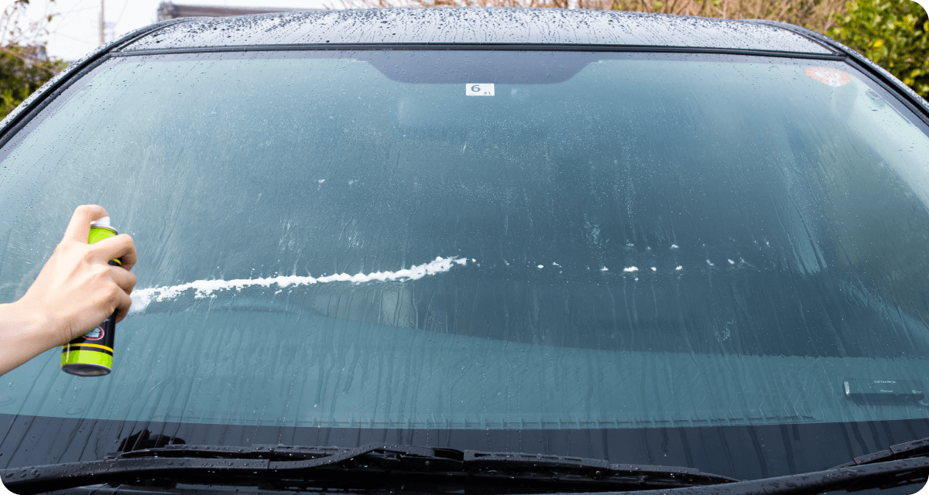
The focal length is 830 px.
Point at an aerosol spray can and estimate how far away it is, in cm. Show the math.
Position in the image: (102, 336)
Endpoints: (87, 374), (107, 216)
Span in the image = √((107 − 87)² + (374 − 216)²) = 159 px
Actual span ≈ 18.5 cm
Depth = focal length × actual span ÷ span in the image = 830 × 18.5 ÷ 159 = 96.6 cm
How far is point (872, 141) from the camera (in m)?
1.380
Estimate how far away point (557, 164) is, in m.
1.294
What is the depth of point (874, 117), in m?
1.416
